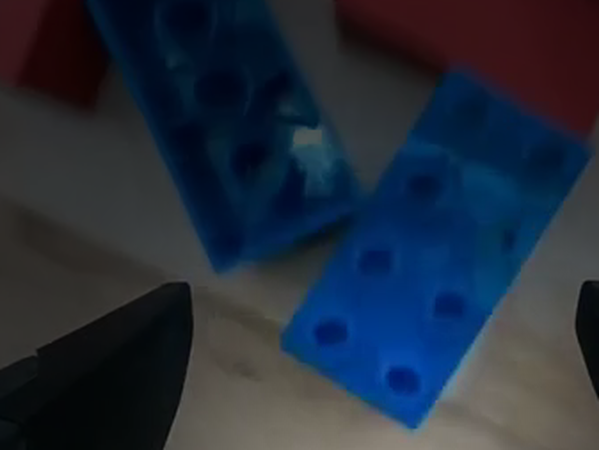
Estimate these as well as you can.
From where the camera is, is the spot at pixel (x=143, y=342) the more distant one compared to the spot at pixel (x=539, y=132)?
No
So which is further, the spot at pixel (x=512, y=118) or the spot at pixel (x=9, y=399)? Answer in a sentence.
The spot at pixel (x=512, y=118) is farther.
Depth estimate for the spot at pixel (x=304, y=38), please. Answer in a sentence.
It's about 130 millimeters away.
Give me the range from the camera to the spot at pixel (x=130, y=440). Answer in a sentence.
The camera is 82 millimeters from the spot at pixel (x=130, y=440).
